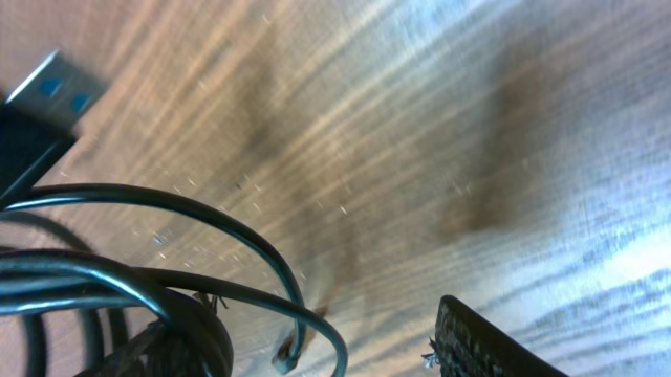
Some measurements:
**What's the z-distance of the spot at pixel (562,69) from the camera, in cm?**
8.6 centimetres.

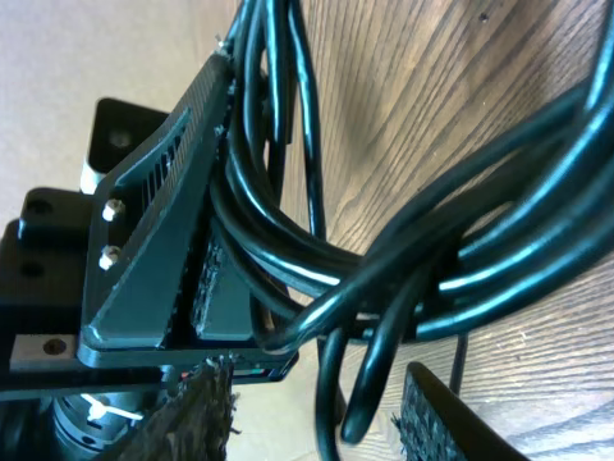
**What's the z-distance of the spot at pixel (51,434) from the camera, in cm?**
17.9 centimetres.

